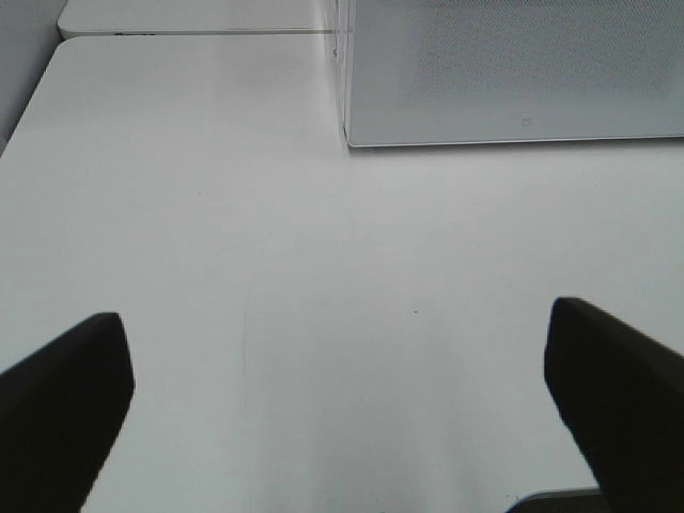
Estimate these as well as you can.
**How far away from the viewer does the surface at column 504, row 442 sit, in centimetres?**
The camera is 35.8 centimetres from the surface at column 504, row 442.

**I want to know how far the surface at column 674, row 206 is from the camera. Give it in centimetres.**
Around 50.5 centimetres.

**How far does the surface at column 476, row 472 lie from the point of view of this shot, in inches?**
Its depth is about 13.6 inches.

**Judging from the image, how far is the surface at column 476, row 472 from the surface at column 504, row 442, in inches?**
The distance is about 1.2 inches.

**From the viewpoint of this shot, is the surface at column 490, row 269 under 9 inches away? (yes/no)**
No

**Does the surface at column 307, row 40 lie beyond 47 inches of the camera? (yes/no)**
No

